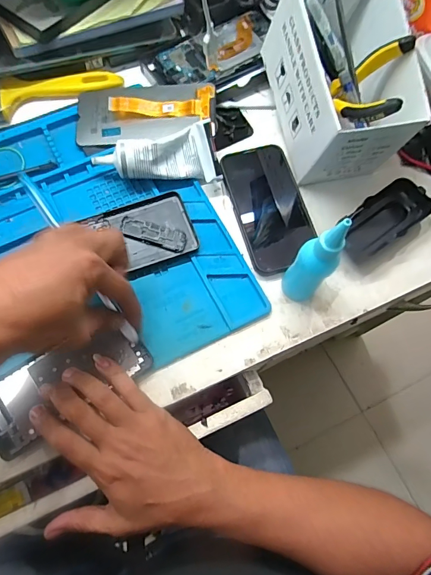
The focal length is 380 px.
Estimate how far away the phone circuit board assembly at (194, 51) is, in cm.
47.0
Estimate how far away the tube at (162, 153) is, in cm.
41.5
